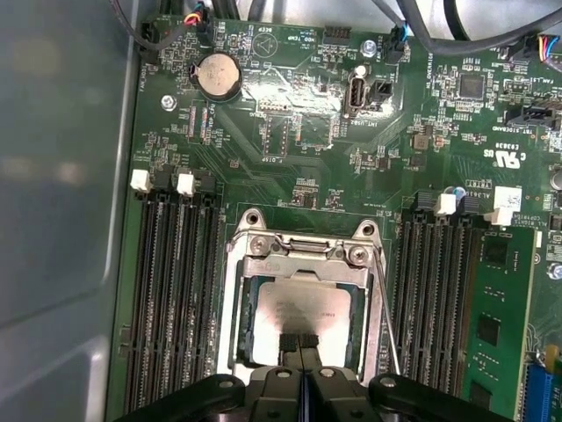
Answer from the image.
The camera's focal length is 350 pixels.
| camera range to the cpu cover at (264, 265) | 161 millimetres. |
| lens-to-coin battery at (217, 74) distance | 164 millimetres. |
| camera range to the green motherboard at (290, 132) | 169 millimetres. |
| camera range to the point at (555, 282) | 167 millimetres. |
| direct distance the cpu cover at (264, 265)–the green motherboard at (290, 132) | 65 millimetres. |
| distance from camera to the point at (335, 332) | 159 millimetres. |
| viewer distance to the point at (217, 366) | 167 millimetres. |
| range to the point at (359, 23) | 182 millimetres. |
